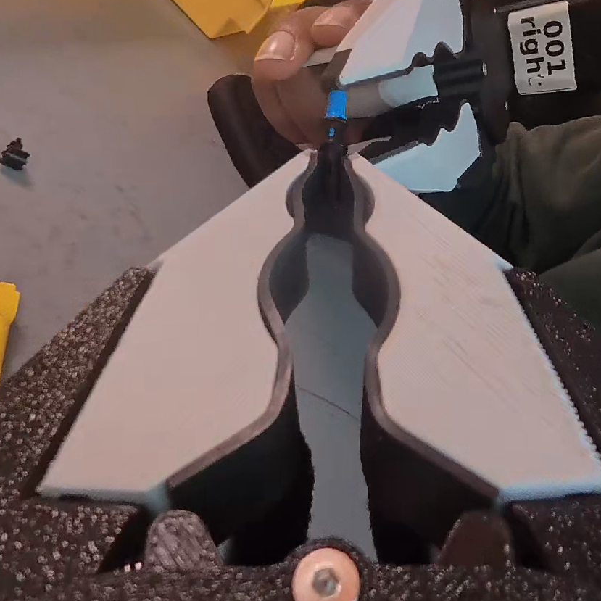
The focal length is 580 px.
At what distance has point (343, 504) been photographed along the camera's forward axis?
0.819 feet

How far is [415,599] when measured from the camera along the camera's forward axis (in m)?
0.055

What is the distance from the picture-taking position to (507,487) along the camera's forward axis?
2.62 inches

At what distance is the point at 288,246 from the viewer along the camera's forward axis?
0.334 feet

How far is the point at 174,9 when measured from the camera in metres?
0.410

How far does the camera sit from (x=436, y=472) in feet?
0.229

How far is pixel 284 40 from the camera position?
186 mm

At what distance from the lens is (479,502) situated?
0.220 feet
